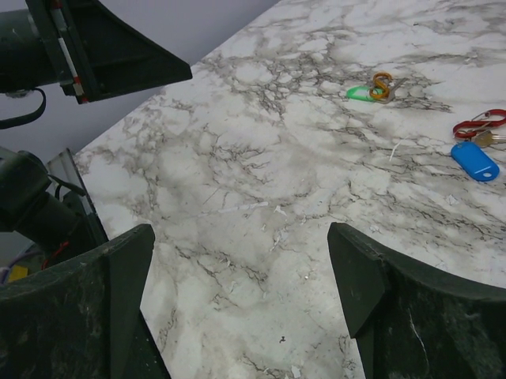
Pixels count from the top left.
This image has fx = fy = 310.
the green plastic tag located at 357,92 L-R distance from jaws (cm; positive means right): 14.6
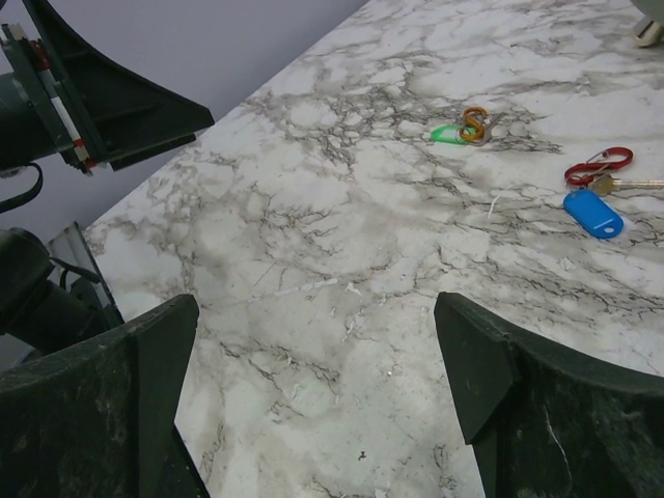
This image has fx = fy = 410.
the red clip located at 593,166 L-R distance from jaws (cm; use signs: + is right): 20.9
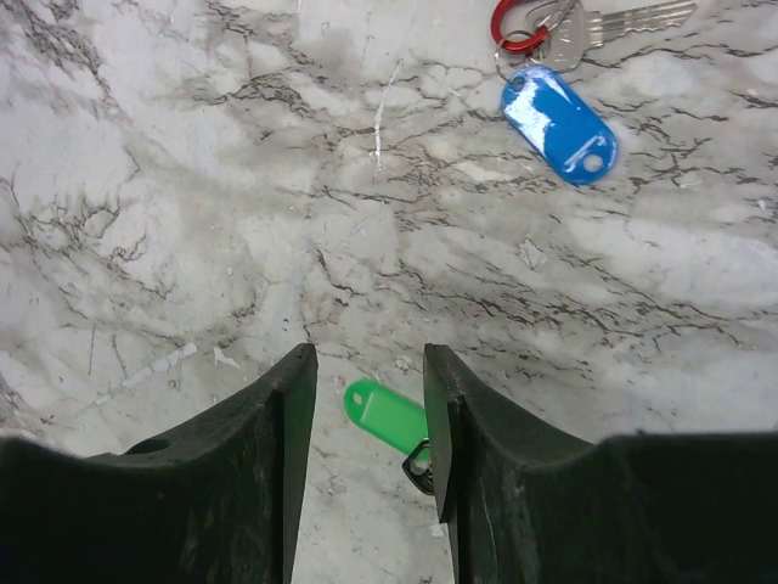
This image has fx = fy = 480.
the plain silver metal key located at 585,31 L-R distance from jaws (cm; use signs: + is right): 7.6
